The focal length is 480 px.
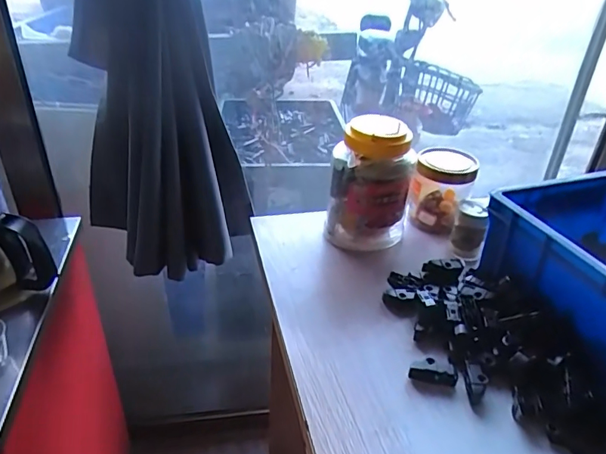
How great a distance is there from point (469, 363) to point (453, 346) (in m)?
0.025

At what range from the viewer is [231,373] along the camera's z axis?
4.734 ft

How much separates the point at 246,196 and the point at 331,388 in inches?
15.38

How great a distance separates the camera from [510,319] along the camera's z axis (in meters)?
0.503

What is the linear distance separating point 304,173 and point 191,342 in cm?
62.0

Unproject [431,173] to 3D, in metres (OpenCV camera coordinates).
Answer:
(0.182, -0.075, 0.674)

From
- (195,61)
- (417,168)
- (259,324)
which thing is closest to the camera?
(195,61)

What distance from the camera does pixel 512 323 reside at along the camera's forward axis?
0.499 m

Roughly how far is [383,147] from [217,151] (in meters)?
0.228

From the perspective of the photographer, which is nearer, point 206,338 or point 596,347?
point 596,347

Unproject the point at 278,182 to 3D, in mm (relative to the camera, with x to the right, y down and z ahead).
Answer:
(-62, -114, 1223)

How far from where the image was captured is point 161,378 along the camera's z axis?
1.430 m

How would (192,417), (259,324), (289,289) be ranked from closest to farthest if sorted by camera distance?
(289,289) < (192,417) < (259,324)

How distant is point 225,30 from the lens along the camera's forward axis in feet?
2.770

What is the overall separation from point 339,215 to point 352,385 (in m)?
0.251

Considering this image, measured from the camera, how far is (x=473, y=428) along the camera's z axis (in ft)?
1.445

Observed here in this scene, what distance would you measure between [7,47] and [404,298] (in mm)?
633

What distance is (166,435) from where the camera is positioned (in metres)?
1.349

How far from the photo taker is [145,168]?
0.628 metres

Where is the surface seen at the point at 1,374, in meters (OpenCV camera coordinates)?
(-0.342, 0.167, 0.540)

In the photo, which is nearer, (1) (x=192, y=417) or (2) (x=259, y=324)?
(1) (x=192, y=417)

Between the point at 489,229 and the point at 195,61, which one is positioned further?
the point at 489,229

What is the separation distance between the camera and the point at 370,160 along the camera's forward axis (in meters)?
0.614
